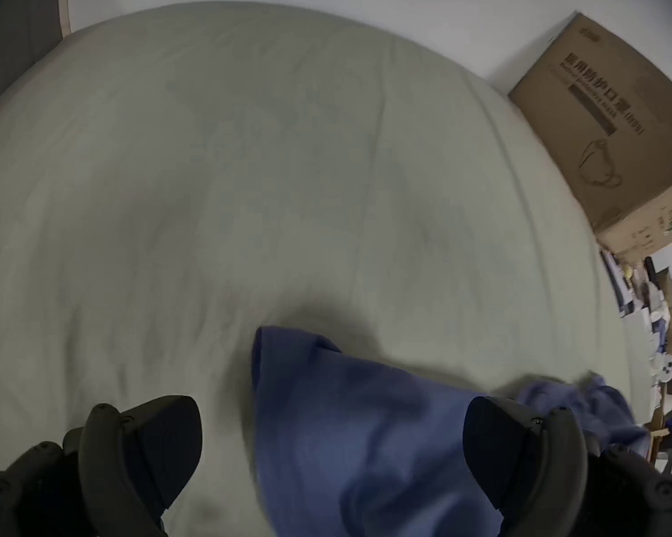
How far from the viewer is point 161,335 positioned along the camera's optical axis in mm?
98

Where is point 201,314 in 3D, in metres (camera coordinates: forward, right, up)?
(0.109, -0.064, -0.021)

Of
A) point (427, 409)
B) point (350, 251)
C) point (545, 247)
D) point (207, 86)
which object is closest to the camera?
point (427, 409)

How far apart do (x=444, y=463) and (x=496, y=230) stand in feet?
0.655

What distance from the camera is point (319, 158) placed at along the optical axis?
0.175 metres

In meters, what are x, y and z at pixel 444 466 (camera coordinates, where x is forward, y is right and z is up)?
(0.107, 0.062, -0.111)

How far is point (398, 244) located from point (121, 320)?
0.164 metres

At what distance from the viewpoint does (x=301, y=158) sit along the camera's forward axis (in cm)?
17.0

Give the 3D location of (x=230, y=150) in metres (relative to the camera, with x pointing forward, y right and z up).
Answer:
(0.155, -0.072, 0.082)

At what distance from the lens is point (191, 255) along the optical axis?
119 mm

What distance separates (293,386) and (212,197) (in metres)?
0.114

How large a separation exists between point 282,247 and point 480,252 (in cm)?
15.4

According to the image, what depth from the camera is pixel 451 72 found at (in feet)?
1.496

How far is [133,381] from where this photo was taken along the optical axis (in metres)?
0.085

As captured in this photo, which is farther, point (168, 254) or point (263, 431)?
point (168, 254)

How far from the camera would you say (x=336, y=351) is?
0.393ft

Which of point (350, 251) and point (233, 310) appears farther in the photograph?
point (350, 251)

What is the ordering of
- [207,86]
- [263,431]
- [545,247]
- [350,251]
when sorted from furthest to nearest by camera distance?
[545,247]
[207,86]
[350,251]
[263,431]

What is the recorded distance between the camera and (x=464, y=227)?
193 millimetres

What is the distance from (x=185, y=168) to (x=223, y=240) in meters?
0.063

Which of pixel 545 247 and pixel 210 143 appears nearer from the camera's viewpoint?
pixel 210 143

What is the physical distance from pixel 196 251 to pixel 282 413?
0.090 metres

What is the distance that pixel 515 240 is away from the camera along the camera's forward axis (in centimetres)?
21.6
